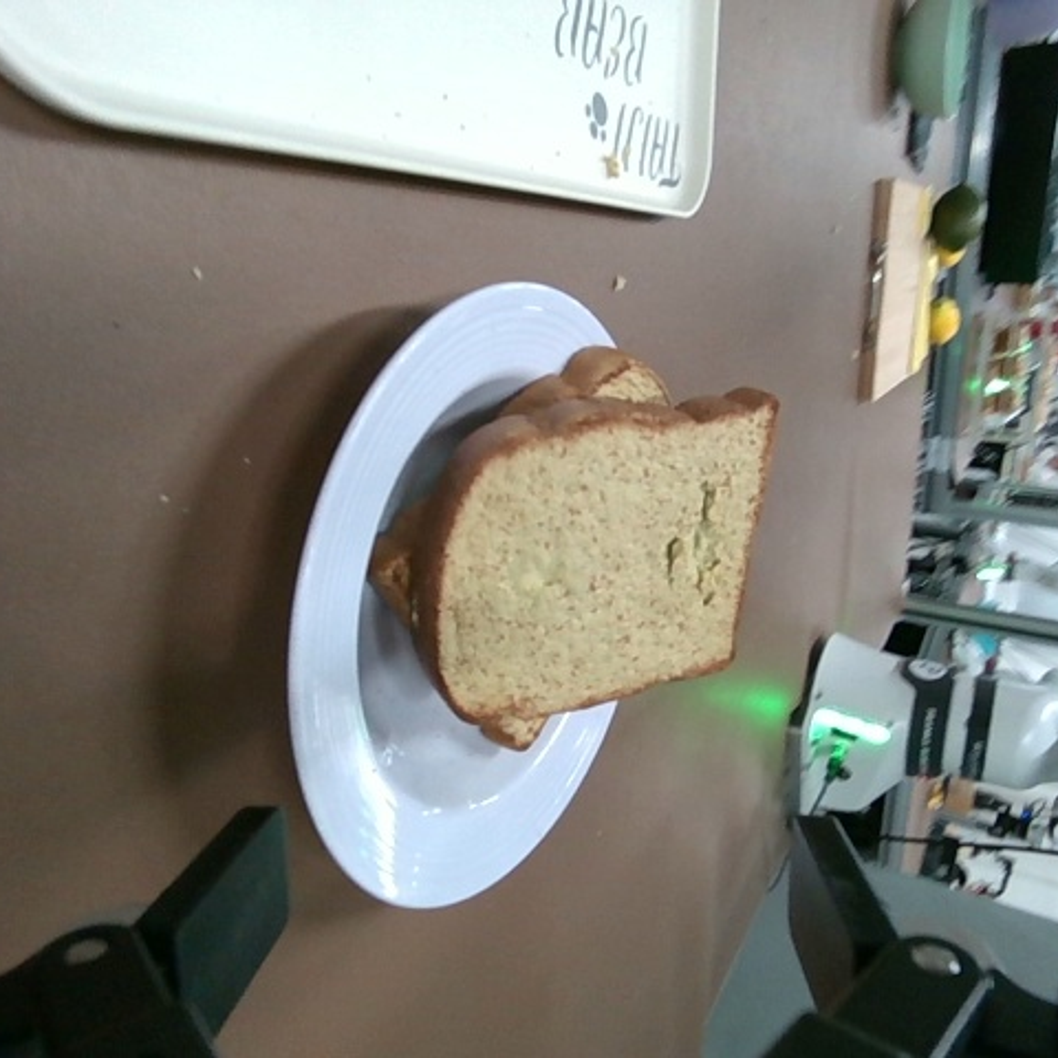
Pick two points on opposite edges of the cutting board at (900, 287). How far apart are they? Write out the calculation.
Actual size ≈ 23.8 cm
Opposite edges: (891, 389), (910, 180)
Size in pixels = √((910 - 891)² + (389 - 180)²) = 210 px
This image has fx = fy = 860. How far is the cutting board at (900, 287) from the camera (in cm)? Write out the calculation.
Depth = focal length · actual size / size in pixels = 860 · 23.8 / 210 = 97.5 cm
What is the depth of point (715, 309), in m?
0.531
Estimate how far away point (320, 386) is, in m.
0.256
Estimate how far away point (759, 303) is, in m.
0.602
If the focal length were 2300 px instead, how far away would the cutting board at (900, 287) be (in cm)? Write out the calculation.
Depth = focal length · actual size / size in pixels = 2300 · 23.8 / 210 = 260.7 cm
